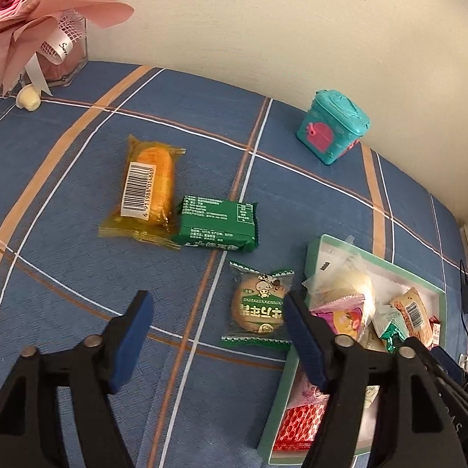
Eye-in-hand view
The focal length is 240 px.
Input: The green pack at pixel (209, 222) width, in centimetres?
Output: Around 4.6 centimetres.
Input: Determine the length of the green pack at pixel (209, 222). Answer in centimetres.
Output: Around 7.1 centimetres.
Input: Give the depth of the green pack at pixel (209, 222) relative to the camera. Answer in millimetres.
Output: Around 207 millimetres.
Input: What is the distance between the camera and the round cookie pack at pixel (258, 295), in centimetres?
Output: Around 19.5 centimetres.
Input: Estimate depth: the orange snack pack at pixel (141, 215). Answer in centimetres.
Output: Around 19.2 centimetres.
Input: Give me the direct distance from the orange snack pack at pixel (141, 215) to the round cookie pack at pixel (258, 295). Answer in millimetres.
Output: Around 121 millimetres.
